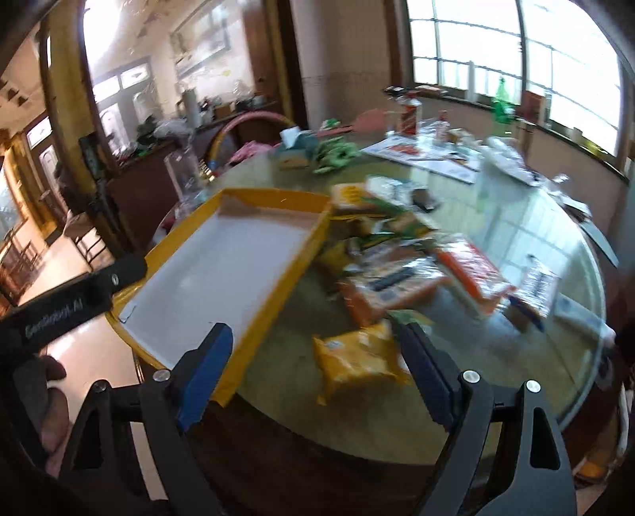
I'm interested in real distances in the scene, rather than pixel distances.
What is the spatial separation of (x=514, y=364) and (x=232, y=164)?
2.952 feet

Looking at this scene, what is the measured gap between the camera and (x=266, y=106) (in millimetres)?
1449

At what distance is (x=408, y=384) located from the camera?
223mm

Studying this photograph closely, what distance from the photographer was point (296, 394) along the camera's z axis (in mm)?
232

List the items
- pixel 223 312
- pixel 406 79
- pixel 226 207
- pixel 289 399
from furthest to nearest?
pixel 406 79 > pixel 226 207 > pixel 223 312 > pixel 289 399

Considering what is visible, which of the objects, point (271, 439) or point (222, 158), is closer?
point (271, 439)

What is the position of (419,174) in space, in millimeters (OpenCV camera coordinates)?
(243, -205, 508)

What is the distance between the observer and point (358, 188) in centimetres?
39.0

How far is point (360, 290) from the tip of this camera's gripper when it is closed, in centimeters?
13.7

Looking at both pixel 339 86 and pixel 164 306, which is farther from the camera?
pixel 339 86

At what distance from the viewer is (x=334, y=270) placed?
0.284 metres

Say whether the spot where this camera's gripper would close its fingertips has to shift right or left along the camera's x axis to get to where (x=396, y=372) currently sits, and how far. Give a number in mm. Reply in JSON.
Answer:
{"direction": "right", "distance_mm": 69}

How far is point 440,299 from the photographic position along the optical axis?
0.962 feet

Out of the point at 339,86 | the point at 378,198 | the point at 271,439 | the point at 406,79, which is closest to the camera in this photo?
the point at 271,439

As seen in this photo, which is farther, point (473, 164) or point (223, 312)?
point (473, 164)

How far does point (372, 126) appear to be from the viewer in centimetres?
78.3

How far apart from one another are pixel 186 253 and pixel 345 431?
0.345 metres

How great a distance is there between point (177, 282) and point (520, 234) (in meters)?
0.604

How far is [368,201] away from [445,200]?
193 mm

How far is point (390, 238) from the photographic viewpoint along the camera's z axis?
0.307m

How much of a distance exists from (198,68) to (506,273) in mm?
1785

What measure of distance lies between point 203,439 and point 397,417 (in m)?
0.210

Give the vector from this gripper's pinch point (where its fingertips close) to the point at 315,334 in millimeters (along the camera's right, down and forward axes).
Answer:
(0, 50, 154)

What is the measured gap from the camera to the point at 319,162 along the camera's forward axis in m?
0.559

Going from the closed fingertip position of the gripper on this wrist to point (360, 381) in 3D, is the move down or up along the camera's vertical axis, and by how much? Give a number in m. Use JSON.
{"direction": "down", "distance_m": 0.065}

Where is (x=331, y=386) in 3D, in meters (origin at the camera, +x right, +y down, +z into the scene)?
(0.014, 0.104, 0.187)

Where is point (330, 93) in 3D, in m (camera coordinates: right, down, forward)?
(0.124, -1.389, 1.669)
